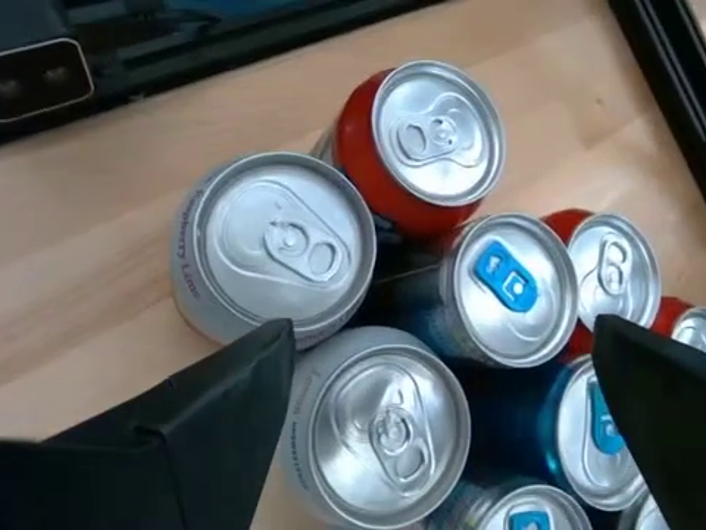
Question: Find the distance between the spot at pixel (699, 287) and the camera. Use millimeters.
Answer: 370

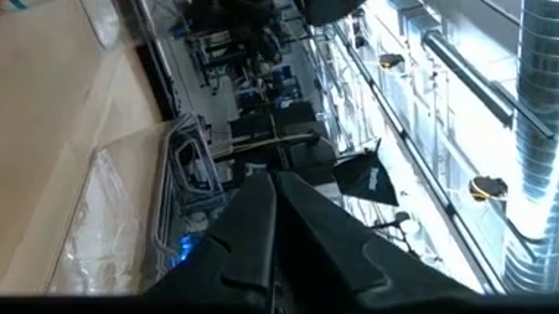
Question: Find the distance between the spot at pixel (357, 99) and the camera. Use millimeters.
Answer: 5139

